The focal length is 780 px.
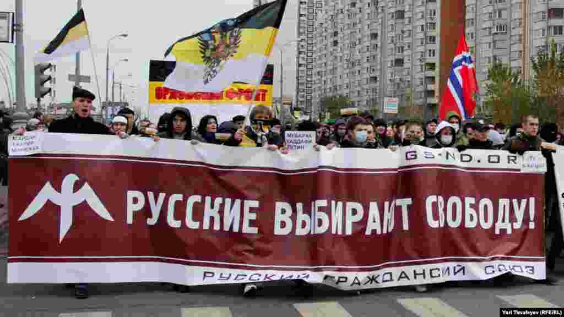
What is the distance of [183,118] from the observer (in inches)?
331

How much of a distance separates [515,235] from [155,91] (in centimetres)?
1269

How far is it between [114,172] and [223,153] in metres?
1.07

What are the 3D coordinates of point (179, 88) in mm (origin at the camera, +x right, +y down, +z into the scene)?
(-1108, -757, 8445)

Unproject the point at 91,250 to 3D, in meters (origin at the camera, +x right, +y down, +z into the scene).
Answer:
(-1.80, 0.87, 7.40)

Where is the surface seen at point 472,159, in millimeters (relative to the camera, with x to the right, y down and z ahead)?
(2012, 15, 8281)

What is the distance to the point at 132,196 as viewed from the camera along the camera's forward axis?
7.57 m

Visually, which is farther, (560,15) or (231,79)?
(560,15)

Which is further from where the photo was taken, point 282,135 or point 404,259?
point 282,135

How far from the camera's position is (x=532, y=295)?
7637 millimetres

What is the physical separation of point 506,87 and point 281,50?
30.8 metres

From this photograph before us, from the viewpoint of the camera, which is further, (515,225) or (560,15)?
(560,15)

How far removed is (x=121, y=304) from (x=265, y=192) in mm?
1744

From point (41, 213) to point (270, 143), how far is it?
4.44 metres

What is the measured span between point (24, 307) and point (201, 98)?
30.1ft

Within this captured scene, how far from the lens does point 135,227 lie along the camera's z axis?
7.54 metres

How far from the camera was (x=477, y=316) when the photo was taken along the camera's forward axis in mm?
6727

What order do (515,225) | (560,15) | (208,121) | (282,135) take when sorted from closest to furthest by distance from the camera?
(515,225) < (208,121) < (282,135) < (560,15)

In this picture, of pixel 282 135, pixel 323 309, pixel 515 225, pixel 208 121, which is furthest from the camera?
pixel 282 135

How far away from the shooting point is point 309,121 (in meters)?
13.5

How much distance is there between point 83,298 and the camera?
24.0ft

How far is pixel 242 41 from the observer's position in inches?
317

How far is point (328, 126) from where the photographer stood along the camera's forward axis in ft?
50.5
